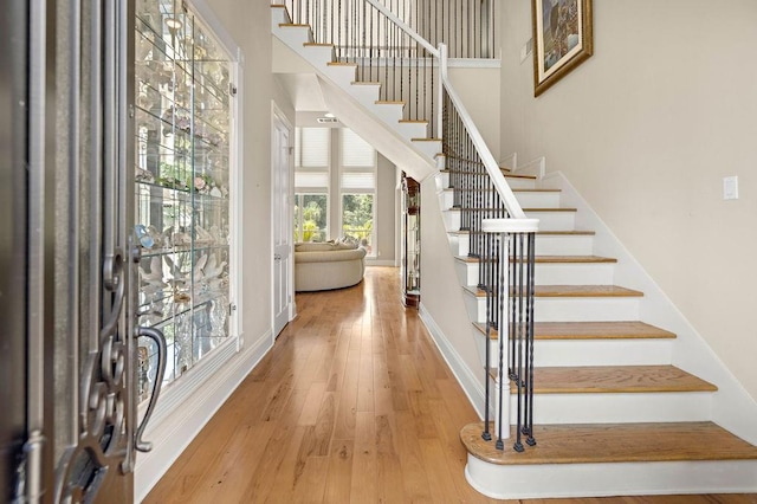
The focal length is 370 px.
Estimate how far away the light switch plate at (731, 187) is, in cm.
172.6
